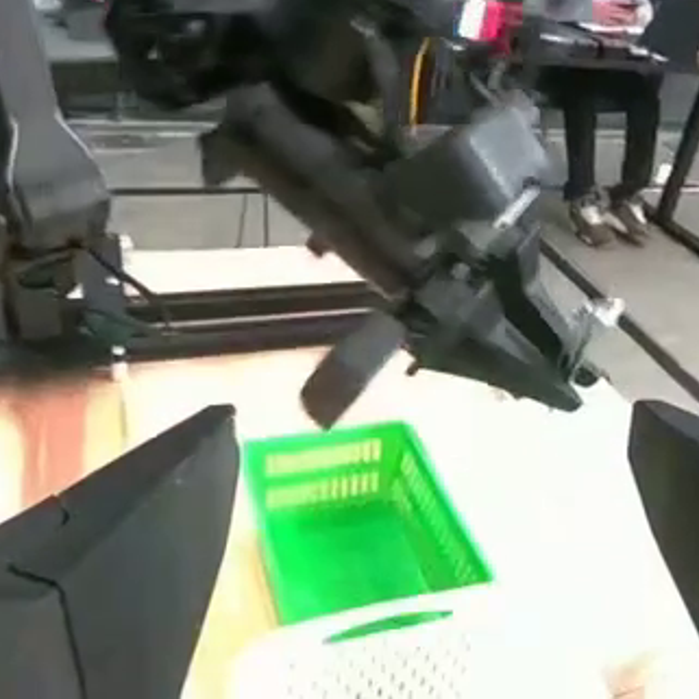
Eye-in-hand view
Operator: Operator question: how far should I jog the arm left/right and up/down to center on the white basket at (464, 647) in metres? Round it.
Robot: The alignment correction needed for the white basket in the gripper's frame is 0.03 metres right and 0.21 metres down.
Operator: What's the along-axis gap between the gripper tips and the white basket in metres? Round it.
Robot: Projected onto the approach axis, the distance from the fingertips to the white basket comes to 0.16 metres.
